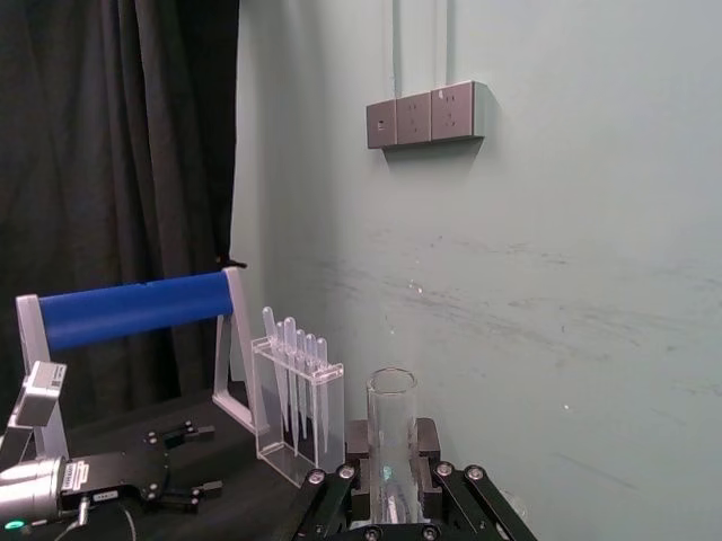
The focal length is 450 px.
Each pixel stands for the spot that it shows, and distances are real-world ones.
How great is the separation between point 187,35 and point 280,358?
881mm

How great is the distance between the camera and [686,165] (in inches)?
21.43

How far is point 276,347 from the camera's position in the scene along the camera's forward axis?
638mm

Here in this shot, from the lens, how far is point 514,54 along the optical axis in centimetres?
69.5

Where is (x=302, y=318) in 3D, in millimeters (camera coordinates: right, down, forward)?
(-182, 119, 1300)

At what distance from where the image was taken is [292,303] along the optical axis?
4.383 ft

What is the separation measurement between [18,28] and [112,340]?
29.46 inches

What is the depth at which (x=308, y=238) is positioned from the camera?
1.223 meters

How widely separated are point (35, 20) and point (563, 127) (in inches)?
46.15

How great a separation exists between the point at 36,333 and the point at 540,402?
744 mm

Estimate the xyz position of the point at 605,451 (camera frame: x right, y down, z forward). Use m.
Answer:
(0.363, 0.264, 0.667)

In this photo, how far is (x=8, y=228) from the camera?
105.6 centimetres

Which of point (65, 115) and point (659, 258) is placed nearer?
point (659, 258)

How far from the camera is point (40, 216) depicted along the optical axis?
1080 millimetres

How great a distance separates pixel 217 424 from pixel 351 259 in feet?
1.597

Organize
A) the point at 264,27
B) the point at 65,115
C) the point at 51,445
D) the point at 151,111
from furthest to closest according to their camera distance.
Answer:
the point at 264,27 > the point at 65,115 > the point at 151,111 > the point at 51,445

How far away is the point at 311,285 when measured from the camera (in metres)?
1.239

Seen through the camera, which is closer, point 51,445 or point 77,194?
point 51,445

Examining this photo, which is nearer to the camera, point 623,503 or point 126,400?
point 623,503

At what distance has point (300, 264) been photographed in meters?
1.272

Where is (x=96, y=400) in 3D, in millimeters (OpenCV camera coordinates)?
(-686, 314, 1124)

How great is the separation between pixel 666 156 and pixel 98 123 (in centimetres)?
114.2

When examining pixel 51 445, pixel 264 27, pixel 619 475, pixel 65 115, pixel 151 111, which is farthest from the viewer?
pixel 264 27
